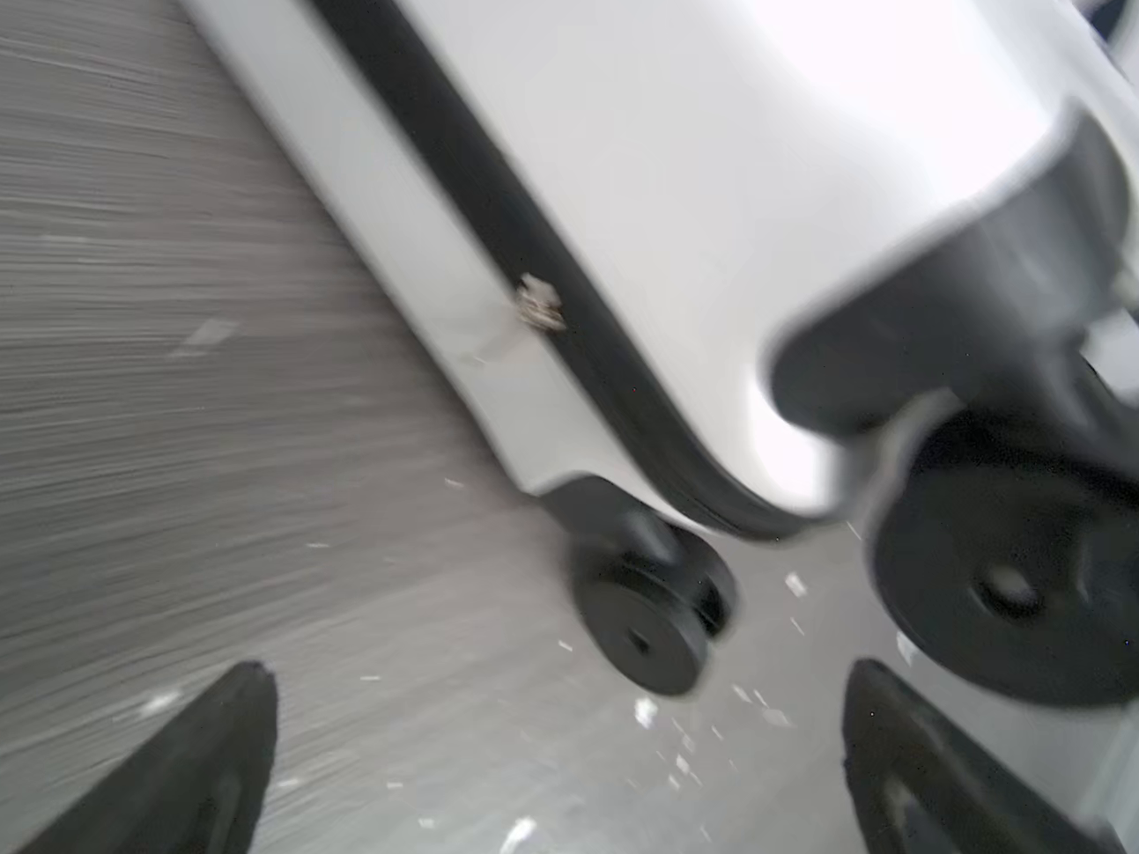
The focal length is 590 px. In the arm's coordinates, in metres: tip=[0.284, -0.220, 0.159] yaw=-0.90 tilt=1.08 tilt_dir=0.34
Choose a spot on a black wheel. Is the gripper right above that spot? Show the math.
Black wheel: at (644, 624)
Spot straight below the gripper: (311, 719)
Offset right in the picture ≈ 0.115 m
Offset up in the picture ≈ 0.031 m
Picture right, in the arm's axes = (cos(yaw), sin(yaw)) = (cos(-0.90), sin(-0.90)) = (0.622, -0.783)
Picture up, in the arm's axes = (-sin(yaw), cos(yaw)) = (0.783, 0.622)
Move = offset right × picture right + offset up × picture up = 0.115 × (0.622, -0.783) + 0.031 × (0.783, 0.622) = (0.096, -0.071) m
Goal = tip + move = (0.284, -0.220) + (0.096, -0.071) = (0.380, -0.291) m
Length of the move = √(0.096² + (-0.071)²) = 0.119 m
Lined up (within 0.02 m)? 0.119 ≥ 0.02, so no
